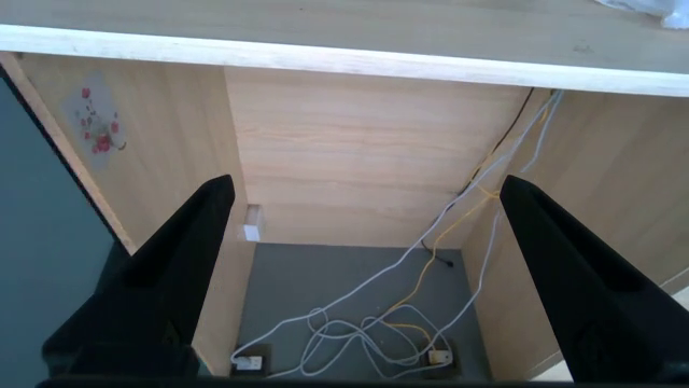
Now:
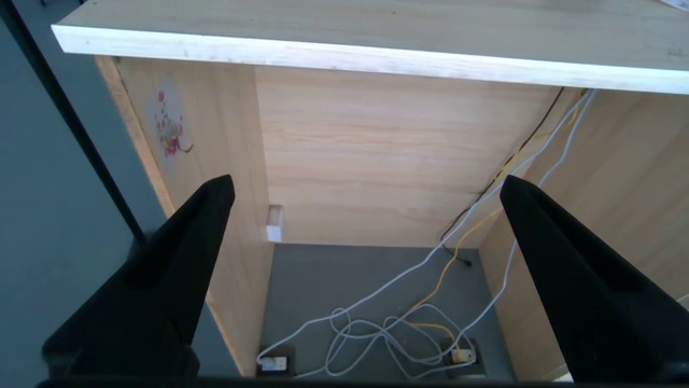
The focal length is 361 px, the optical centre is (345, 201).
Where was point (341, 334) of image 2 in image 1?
[318, 334]
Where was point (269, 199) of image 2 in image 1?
[247, 199]
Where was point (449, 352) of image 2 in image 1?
[425, 353]
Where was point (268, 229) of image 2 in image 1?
[246, 228]
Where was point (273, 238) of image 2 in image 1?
[251, 238]
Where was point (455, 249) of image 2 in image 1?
[434, 249]
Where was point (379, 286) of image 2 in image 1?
[358, 286]
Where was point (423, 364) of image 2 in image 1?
[399, 365]
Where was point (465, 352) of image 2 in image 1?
[442, 354]
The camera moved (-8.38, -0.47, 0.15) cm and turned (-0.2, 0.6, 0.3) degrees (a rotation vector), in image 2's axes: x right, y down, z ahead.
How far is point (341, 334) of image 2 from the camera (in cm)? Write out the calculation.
Same point in image 1: (318, 334)
Lens distortion: small
Without the rotation = (318, 334) rotated by (0.2, -0.6, -0.3) degrees = (315, 333)
Shift in x = 315 - 341 = -26 px
Pixels from centre = 315 - 345 = -30 px
Depth = (focal length · move right - pixels from centre · move ahead) / shift = (361 · (-8.38) - (-30) · 0.15) / (-26) = (-3025.18 - (-4.5)) / (-26) = -3020.68 / (-26) = 116.2 cm
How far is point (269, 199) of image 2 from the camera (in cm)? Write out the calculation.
Same point in image 1: (247, 199)
Lens distortion: small
Without the rotation = (247, 199) rotated by (0.2, -0.6, -0.3) degrees = (243, 198)
Shift in x = 243 - 269 = -26 px
Pixels from centre = 243 - 345 = -102 px
Depth = (focal length · move right - pixels from centre · move ahead) / shift = (361 · (-8.38) - (-102) · 0.15) / (-26) = (-3025.18 - (-15.3)) / (-26) = -3009.88 / (-26) = 115.8 cm
